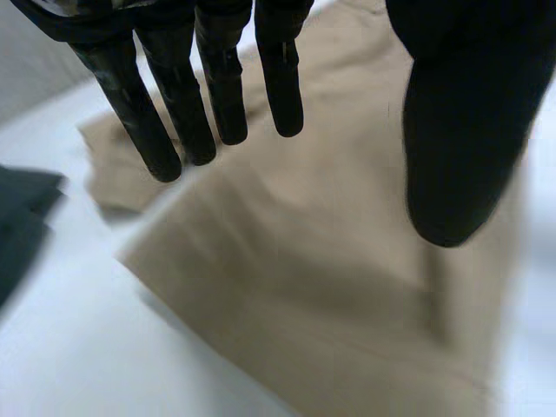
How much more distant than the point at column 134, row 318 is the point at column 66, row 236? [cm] 7.9 cm
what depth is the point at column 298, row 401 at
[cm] 16.2 cm
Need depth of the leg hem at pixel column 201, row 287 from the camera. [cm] 22.0 cm
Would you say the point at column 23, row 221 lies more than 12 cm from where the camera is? yes
